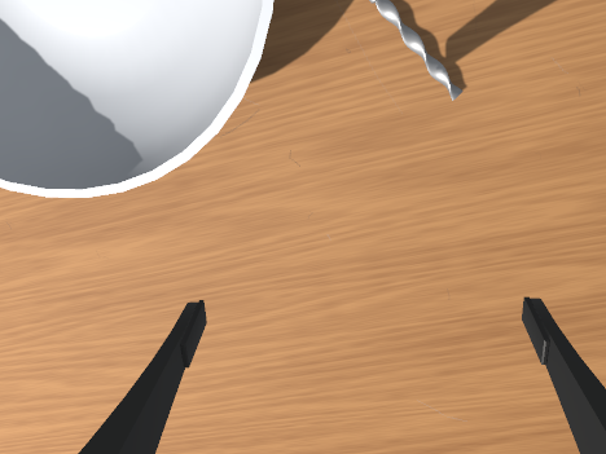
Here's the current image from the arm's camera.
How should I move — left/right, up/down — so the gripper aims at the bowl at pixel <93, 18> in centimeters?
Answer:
9.0 left, 5.9 up
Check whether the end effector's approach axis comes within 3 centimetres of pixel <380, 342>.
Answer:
no
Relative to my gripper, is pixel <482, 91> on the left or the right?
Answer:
right
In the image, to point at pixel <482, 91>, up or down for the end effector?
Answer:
up
